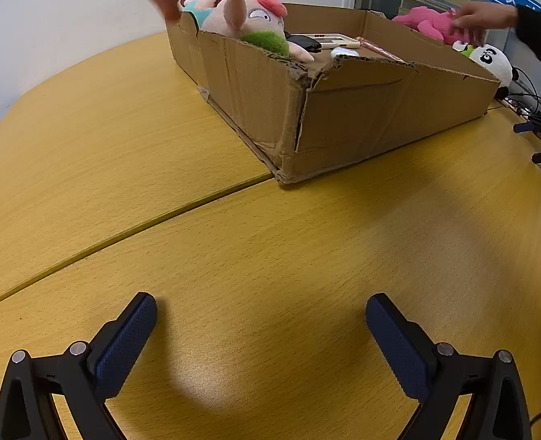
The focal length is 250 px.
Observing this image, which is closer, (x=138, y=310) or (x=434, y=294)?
(x=138, y=310)

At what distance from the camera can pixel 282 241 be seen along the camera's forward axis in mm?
131

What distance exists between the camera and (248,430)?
0.07 meters

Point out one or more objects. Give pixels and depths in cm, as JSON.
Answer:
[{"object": "table", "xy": [224, 266], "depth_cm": 12.1}]

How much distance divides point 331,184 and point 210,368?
0.418 feet

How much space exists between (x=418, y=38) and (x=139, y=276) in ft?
1.75

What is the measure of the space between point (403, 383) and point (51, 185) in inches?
10.41

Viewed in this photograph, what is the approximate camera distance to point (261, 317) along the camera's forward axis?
0.350 feet

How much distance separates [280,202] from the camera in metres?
0.15

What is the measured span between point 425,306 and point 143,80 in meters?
0.38

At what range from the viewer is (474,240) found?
13.6 cm

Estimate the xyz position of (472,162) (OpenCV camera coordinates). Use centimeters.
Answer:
(21.4, -6.1, 19.4)

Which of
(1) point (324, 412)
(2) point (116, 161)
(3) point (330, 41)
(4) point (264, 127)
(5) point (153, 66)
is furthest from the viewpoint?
(3) point (330, 41)

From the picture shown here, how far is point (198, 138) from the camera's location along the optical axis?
0.18 metres

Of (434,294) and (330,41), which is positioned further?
(330,41)

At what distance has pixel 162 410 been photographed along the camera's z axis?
0.250ft

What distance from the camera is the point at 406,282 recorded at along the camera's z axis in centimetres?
11.8

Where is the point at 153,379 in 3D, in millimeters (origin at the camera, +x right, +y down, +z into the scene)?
(-51, 70, 85)
